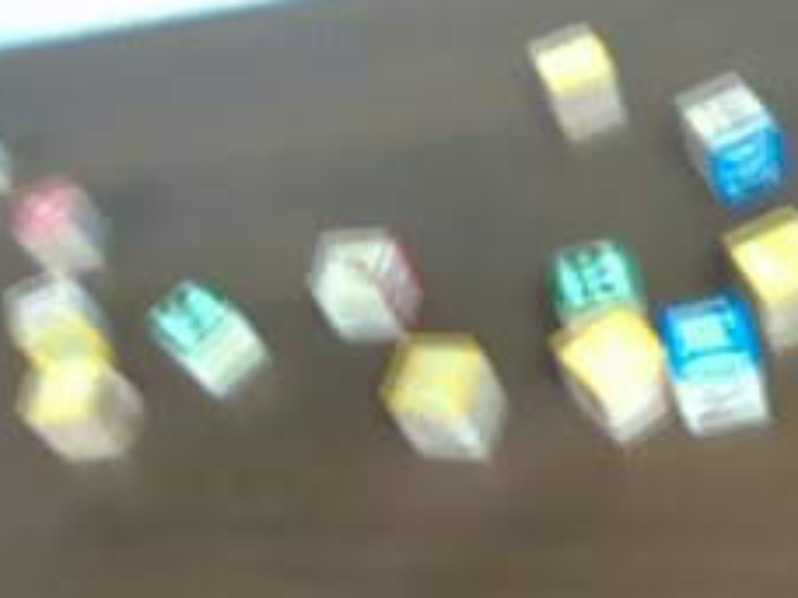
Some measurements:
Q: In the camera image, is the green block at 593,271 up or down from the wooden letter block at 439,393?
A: up
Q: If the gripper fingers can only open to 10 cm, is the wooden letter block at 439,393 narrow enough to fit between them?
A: Yes.
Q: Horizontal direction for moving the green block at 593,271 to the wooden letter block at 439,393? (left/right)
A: left
